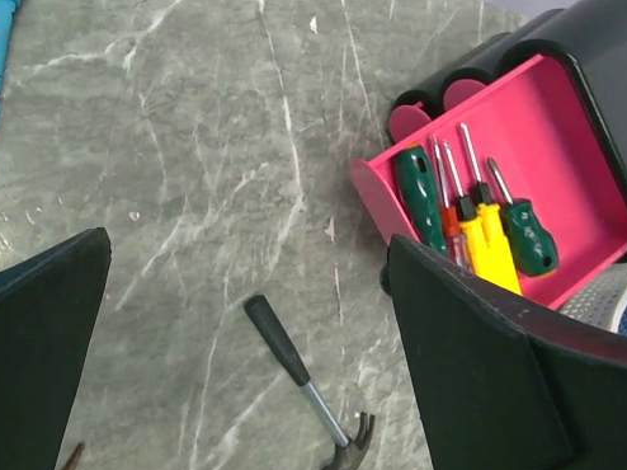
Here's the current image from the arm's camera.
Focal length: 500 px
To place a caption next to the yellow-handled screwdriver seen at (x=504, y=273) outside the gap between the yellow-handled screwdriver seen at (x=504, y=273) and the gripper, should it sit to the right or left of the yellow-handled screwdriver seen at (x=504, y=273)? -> Right
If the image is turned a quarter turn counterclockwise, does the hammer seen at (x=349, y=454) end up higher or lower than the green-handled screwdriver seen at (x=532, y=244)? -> Lower
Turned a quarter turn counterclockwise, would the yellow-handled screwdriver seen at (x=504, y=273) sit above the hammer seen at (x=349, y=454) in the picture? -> Yes
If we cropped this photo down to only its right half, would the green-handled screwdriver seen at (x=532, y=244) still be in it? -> Yes
